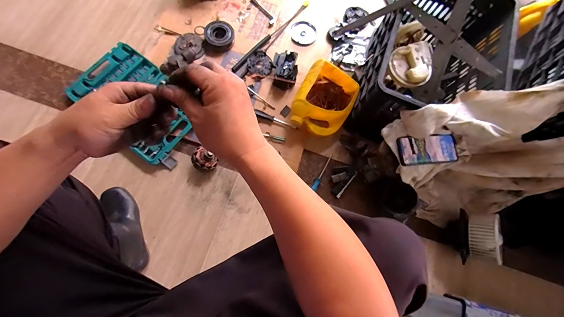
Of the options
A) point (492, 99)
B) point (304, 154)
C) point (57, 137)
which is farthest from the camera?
point (304, 154)

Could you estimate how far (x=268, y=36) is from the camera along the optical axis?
96.5 cm

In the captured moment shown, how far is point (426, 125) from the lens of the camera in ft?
2.15

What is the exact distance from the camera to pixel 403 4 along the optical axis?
0.71 m

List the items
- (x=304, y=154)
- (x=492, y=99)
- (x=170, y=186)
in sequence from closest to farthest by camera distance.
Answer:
(x=492, y=99) → (x=170, y=186) → (x=304, y=154)

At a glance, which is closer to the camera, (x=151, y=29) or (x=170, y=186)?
(x=170, y=186)

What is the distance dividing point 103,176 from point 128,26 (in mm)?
557

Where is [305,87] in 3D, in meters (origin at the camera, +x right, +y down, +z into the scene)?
(0.075, -0.225, 0.821)

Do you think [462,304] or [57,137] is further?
[462,304]

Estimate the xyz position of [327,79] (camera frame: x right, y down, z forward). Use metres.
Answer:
(0.163, -0.283, 0.931)

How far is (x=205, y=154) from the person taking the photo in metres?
0.78

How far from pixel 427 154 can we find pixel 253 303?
560mm

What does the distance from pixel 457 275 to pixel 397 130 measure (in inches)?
21.46

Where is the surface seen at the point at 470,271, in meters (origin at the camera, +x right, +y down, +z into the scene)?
(0.626, 0.376, 0.863)

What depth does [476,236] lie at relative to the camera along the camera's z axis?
752 millimetres

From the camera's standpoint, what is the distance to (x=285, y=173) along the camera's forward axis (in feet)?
0.89

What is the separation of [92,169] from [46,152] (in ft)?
2.01

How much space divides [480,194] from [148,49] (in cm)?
122.6

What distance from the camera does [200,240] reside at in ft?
2.54

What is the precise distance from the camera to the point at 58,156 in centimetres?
29.0

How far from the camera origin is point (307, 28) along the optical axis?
3.330 ft

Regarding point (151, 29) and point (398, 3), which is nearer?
point (398, 3)

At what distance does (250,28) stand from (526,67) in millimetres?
931
